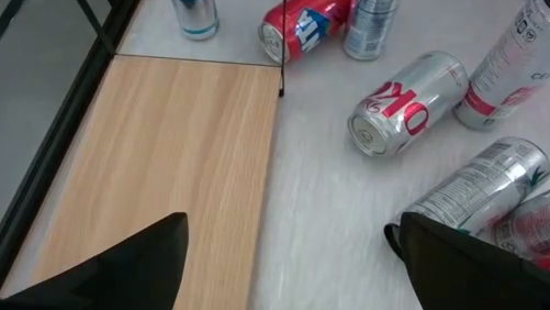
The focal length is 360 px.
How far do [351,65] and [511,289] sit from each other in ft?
1.364

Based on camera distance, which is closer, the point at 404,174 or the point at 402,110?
the point at 402,110

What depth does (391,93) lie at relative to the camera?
35.7 centimetres

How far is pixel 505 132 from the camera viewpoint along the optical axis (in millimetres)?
409

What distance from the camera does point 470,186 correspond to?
0.325m

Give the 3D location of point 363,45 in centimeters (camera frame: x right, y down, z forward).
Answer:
(10.5, -13.0, 43.2)

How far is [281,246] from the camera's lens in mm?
355

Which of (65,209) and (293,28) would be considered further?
(293,28)

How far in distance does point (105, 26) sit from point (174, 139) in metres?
0.231

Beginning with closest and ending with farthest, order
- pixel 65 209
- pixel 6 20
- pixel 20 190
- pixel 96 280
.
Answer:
pixel 96 280 < pixel 65 209 < pixel 20 190 < pixel 6 20

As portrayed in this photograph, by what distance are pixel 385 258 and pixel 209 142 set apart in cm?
20.9

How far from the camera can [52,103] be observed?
1454mm

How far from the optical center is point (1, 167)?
1322 mm

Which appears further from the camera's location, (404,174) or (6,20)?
(6,20)

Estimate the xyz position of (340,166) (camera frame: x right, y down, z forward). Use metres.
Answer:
(0.072, 0.013, 0.394)

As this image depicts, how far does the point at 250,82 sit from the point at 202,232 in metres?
0.168

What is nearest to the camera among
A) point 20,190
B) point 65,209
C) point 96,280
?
point 96,280

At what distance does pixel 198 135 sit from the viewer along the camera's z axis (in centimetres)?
36.1

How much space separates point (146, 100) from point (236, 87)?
99 mm

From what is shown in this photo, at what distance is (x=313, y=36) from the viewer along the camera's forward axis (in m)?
0.419

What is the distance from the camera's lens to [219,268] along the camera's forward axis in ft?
0.999

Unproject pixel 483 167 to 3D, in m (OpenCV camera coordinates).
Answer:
(0.192, 0.012, 0.335)

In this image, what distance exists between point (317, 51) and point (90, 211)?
327 millimetres
